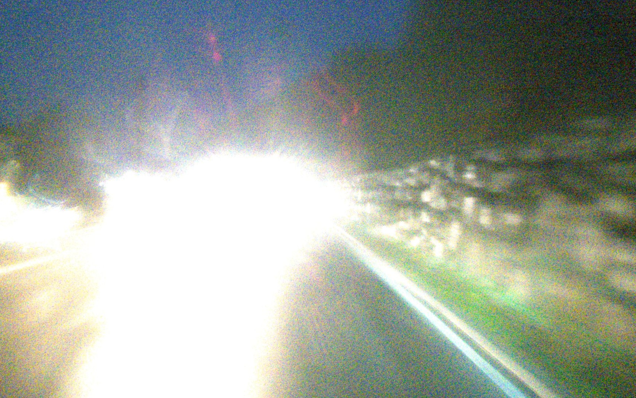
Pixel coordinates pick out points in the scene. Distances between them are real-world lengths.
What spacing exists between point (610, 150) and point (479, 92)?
651 inches

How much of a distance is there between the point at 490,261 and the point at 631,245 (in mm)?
3703

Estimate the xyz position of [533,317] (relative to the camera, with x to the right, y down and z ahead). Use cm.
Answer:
(243, 127, 680)

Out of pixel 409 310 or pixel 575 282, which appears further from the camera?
pixel 409 310

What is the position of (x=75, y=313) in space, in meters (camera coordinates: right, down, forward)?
(-3.06, 1.38, 7.59)

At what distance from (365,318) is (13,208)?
43772mm

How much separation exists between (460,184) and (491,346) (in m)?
6.09

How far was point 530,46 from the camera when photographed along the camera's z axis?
1809cm

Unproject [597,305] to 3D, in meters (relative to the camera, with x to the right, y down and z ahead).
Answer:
(2.80, 1.01, 6.06)

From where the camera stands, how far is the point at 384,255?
47.6 feet

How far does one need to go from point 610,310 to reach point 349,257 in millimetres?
9199

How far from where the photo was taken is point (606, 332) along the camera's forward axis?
5.62m

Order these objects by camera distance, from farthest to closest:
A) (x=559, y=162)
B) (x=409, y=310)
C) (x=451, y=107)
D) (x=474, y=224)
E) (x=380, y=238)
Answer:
(x=451, y=107) > (x=380, y=238) > (x=474, y=224) > (x=409, y=310) > (x=559, y=162)

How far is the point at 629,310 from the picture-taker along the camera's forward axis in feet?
17.6

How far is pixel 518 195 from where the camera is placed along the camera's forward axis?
8.52 metres

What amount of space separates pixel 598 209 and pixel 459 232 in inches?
197

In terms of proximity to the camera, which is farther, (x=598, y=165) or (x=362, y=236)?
(x=362, y=236)

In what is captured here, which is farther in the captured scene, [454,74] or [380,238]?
[454,74]

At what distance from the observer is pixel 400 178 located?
19436 millimetres

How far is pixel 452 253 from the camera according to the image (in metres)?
11.7

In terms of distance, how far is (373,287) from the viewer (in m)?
10.1

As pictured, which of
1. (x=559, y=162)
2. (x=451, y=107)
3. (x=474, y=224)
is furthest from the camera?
(x=451, y=107)

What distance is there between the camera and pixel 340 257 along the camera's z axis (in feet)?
48.5
